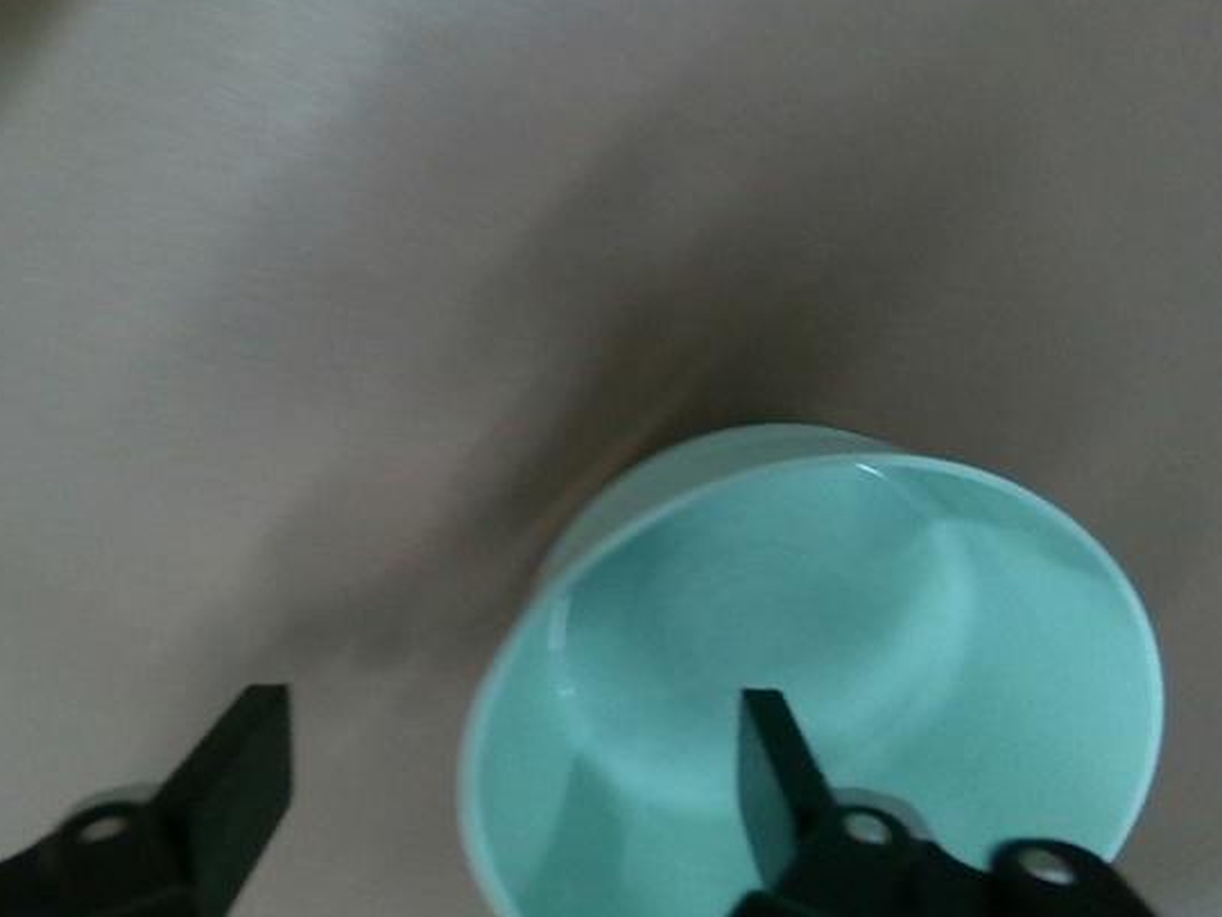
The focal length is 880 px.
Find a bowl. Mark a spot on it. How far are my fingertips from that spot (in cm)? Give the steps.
Where the fingertips would meet: at (517, 715), depth ≈ 16.4 cm
Bowl: at (818, 682), depth ≈ 19.8 cm
Ahead = object depth - fingertip depth = 19.8 - 16.4 = 3.4 cm
Right of the fingertips ≈ 6.6 cm
Down from the fingertips ≈ 0.6 cm
Distance = √(ahead² + right² + down²) = √(3.4² + 6.6² + 0.6²) = 7.4 cm
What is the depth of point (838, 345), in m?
0.174
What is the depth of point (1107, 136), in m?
0.163
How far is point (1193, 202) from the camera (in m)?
0.168
